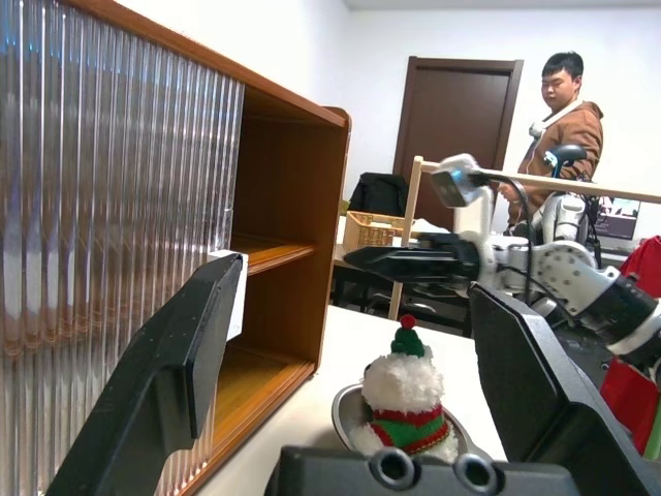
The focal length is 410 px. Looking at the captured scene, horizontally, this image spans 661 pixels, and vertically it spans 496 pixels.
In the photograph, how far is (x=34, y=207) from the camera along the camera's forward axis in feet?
0.568

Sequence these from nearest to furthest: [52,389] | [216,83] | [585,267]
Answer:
[52,389] → [216,83] → [585,267]

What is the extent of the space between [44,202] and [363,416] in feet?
1.176

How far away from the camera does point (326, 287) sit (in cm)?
53.2

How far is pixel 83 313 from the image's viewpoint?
0.204 m

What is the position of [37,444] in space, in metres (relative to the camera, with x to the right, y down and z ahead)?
(-0.140, 0.093, 0.193)

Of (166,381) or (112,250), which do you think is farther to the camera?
(112,250)

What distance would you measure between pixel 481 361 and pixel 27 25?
0.204 metres

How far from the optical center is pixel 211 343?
8.0cm

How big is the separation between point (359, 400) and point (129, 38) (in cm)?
38.1

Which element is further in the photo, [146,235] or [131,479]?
[146,235]

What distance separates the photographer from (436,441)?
1.287 ft

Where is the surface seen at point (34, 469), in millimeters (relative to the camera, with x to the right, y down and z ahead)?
(-142, 105, 192)

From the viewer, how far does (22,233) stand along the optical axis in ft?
0.561

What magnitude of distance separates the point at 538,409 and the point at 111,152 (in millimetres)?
212

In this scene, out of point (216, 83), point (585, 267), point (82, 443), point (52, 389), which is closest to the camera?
point (82, 443)

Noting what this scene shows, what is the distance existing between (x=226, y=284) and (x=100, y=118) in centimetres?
15.2

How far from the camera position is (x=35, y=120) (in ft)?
0.550

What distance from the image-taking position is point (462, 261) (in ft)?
1.186

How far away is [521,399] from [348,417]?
0.364m

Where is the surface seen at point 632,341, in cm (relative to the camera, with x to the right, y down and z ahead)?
(26.9, 8.1, 35.7)

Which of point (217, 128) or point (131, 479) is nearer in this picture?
point (131, 479)

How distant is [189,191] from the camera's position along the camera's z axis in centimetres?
26.1
